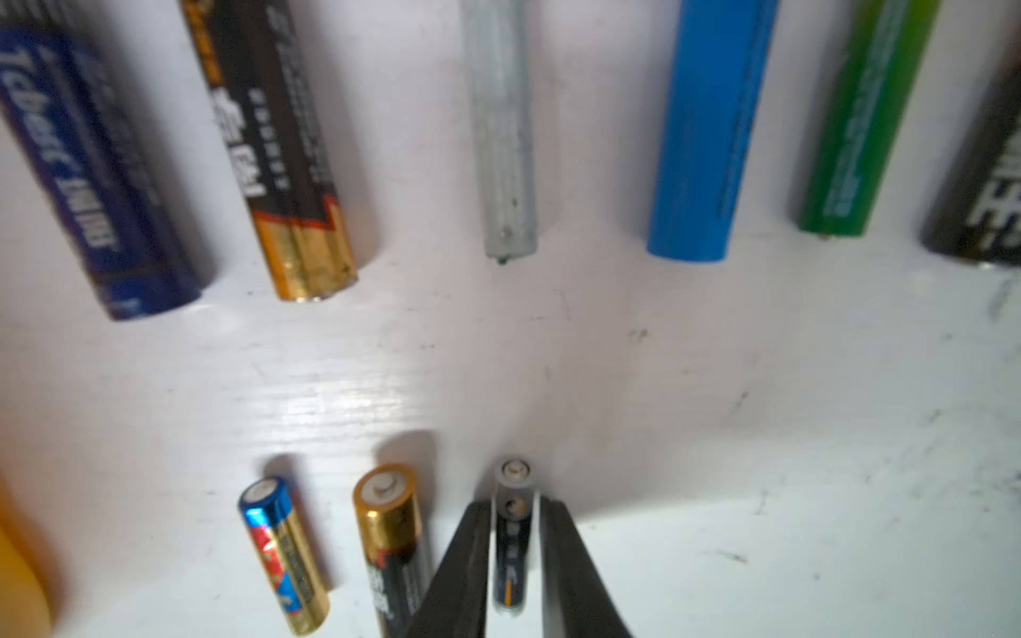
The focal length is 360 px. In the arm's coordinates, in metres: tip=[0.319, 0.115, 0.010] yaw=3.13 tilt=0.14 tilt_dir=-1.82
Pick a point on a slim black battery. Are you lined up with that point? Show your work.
Slim black battery: at (513, 553)
Spot straight below the gripper: (512, 520)
Error right in the image ≈ 0.000 m
Error up in the image ≈ -0.001 m
Image right, in the arm's axes = (cos(yaw), sin(yaw)) = (cos(3.13), sin(3.13)) = (-1.000, 0.012)
Image up, in the arm's axes = (-sin(yaw), cos(yaw)) = (-0.012, -1.000)
Move = error right × image right + error up × image up = 0.000 × (-1.000, 0.012) + (-0.001) × (-0.012, -1.000) = (0.000, 0.001) m
Target = tip + move = (0.319, 0.115) + (0.000, 0.001) = (0.319, 0.116) m
Length of the move = √(0.000² + 0.001²) = 0.001 m
Lined up (within 0.02 m)? 0.001 < 0.02, so yes
